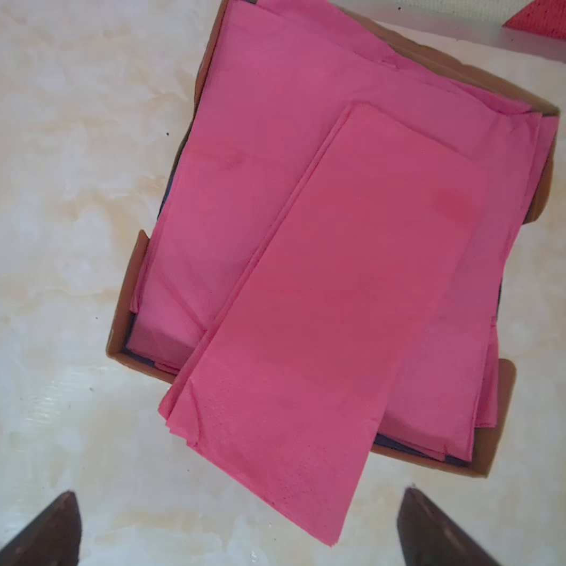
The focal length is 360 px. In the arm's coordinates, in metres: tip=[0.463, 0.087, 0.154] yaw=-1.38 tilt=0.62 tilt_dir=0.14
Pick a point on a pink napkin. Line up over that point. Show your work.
Pink napkin: at (273, 405)
Spot straight below the gripper: (229, 448)
Gap right in the image ~ 0.021 m
Gap up in the image ~ 0.016 m
Image right, in the arm's axes = (cos(yaw), sin(yaw)) = (cos(-1.38), sin(-1.38)) = (0.190, -0.982)
Image up, in the arm's axes = (-sin(yaw), cos(yaw)) = (0.982, 0.190)
Move = gap right * image right + gap up * image up = 0.021 * (0.190, -0.982) + 0.016 * (0.982, 0.190) = (0.020, -0.018) m
Goal = tip + move = (0.463, 0.087) + (0.020, -0.018) = (0.483, 0.069) m
Length of the move = sqrt(0.020**2 + (-0.018)**2) = 0.027 m
Lined up already (within 0.02 m)? 0.027 >= 0.02, so no
